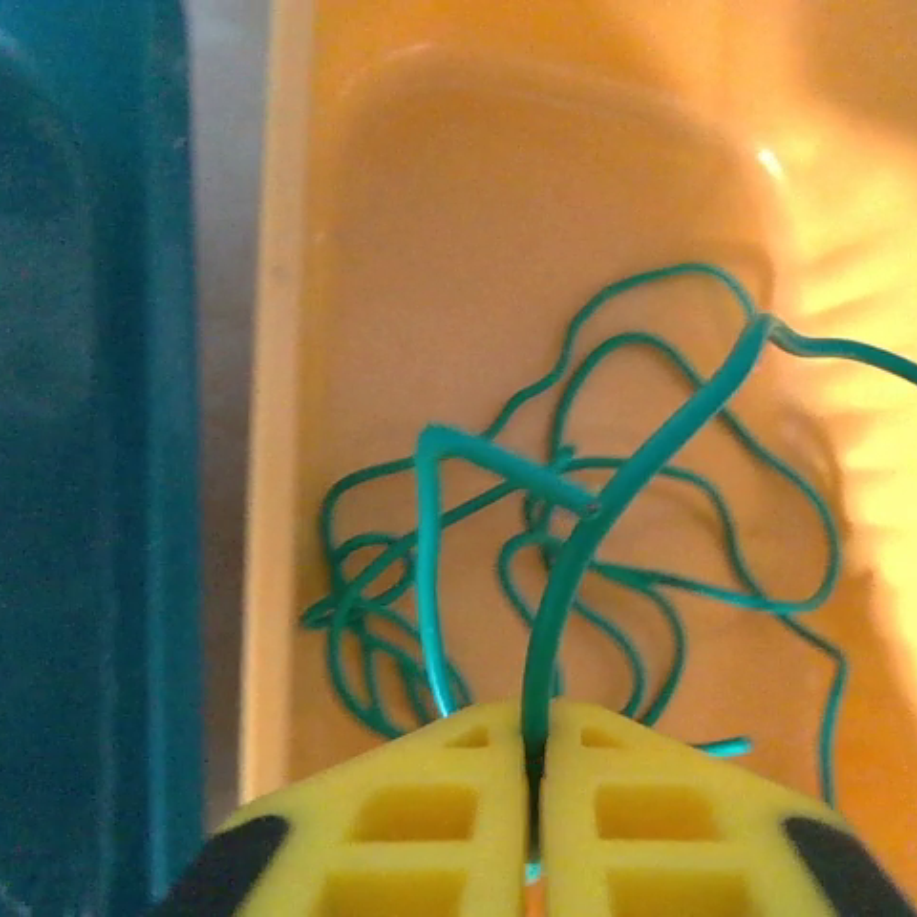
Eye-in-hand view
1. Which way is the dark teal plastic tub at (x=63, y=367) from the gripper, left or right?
left
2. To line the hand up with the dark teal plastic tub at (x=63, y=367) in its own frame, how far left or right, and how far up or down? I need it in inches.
left: 3.6 inches, up: 1.0 inches
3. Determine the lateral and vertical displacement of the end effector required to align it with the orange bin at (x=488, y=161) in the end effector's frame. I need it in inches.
left: 0.5 inches, up: 2.3 inches
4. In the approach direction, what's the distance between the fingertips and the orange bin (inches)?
5.2 inches
